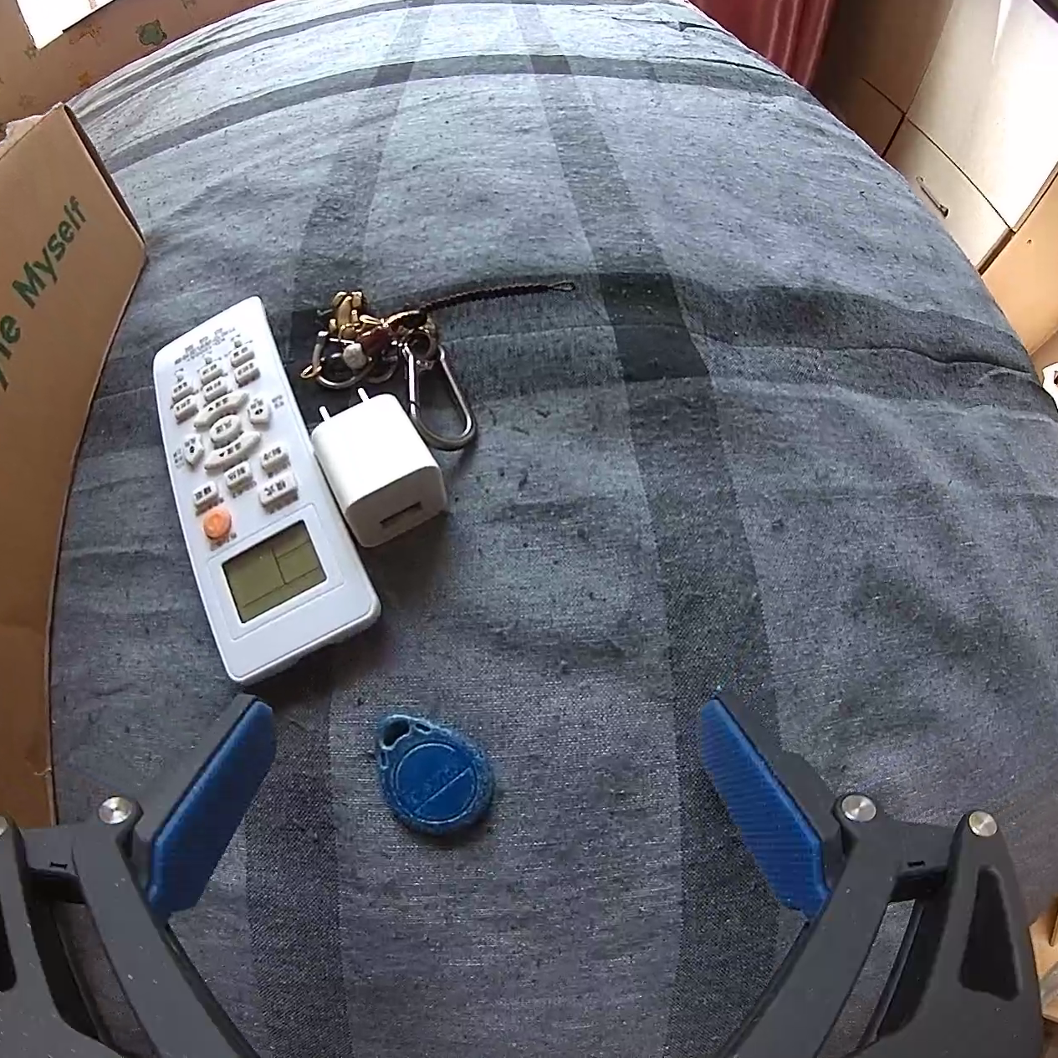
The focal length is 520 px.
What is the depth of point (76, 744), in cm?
12.1
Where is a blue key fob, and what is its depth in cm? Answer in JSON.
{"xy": [434, 774], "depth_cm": 11.6}
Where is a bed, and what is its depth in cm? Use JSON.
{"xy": [792, 472], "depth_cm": 13.6}
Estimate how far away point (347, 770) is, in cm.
12.0
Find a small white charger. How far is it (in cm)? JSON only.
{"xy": [383, 481], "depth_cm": 12.4}
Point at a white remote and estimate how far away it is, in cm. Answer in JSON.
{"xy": [257, 489], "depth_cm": 13.5}
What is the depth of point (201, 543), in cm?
13.1
